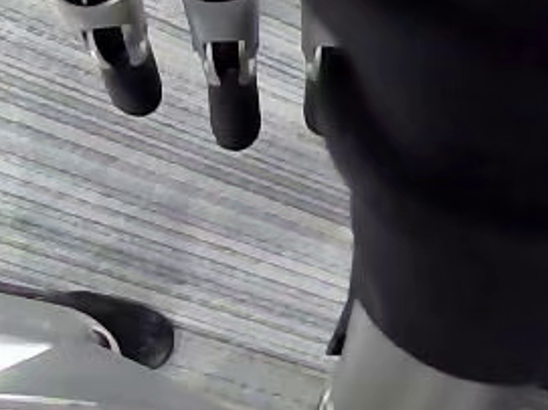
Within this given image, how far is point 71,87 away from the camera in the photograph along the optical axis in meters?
0.559

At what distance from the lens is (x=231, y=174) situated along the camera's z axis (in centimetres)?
57.9

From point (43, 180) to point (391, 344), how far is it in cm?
52.4

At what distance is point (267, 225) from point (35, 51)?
0.259 meters

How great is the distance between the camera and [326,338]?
1.940 ft

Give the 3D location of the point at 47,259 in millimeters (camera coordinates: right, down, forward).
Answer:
(-202, 50, 554)

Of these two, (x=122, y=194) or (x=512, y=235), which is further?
(x=122, y=194)

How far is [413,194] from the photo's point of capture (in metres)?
0.064

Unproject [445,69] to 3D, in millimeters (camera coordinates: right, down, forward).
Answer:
(16, -12, 56)

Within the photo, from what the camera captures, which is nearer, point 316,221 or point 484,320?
point 484,320

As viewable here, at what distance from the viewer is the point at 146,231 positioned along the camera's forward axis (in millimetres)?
566

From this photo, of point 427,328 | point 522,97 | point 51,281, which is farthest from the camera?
point 51,281

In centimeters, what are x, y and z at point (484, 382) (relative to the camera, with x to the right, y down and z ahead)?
(2.8, 2.4, 8.0)

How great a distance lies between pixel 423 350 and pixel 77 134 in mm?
526

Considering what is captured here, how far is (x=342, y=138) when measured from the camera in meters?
0.069

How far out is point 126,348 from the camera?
20.94 inches

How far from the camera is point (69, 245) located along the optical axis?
21.93 inches

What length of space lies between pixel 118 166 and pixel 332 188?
20.2 cm

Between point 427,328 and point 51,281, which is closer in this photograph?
point 427,328

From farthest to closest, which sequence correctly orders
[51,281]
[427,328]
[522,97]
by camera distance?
1. [51,281]
2. [427,328]
3. [522,97]

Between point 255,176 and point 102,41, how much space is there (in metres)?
0.425

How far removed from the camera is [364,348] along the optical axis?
86mm
